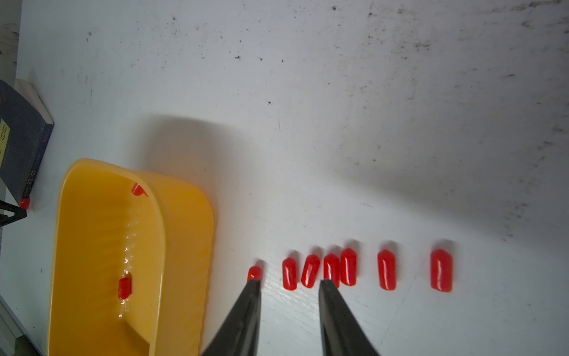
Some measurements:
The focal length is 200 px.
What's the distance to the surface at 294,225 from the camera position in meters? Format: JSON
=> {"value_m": 0.171}
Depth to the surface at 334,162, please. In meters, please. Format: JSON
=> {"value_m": 0.158}
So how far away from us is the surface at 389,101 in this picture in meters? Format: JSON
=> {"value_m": 0.144}
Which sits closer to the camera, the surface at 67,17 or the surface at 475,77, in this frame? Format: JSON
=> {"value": "surface at 475,77"}
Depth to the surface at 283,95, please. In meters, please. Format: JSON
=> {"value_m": 0.175}
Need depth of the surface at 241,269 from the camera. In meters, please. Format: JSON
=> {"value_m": 0.191}
